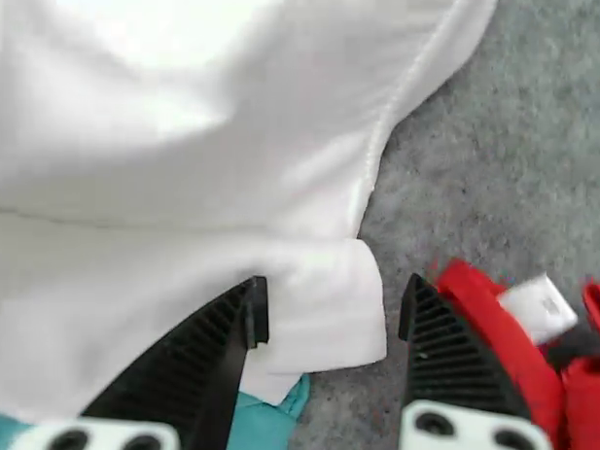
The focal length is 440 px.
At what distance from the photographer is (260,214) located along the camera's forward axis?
0.129 meters

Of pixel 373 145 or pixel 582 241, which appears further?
pixel 582 241

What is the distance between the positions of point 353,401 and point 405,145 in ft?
0.312

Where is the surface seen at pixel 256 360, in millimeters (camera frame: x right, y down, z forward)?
(-13, 40, 131)

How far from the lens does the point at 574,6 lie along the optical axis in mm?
170

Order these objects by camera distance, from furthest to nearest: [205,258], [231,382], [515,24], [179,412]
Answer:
[515,24]
[205,258]
[231,382]
[179,412]

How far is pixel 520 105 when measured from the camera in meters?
0.168

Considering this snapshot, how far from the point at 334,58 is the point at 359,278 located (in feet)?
0.205

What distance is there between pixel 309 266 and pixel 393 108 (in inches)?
2.08

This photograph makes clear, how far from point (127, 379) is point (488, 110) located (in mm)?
150

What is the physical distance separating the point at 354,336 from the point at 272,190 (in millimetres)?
51

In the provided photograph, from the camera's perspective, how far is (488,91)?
16.6 cm

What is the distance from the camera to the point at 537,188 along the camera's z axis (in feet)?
0.560

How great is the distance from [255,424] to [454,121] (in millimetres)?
124

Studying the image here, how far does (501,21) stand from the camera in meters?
0.166

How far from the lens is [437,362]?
0.095 metres

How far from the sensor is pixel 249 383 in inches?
5.26

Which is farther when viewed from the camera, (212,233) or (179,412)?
(212,233)

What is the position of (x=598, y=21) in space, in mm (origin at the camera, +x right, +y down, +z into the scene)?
(115, -78, 172)

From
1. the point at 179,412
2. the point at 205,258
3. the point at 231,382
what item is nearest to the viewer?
the point at 179,412

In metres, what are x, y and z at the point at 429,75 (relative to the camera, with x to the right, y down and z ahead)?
(0.037, -0.043, 0.128)

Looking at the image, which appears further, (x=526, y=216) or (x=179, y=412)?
(x=526, y=216)

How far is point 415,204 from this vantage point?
16.4cm
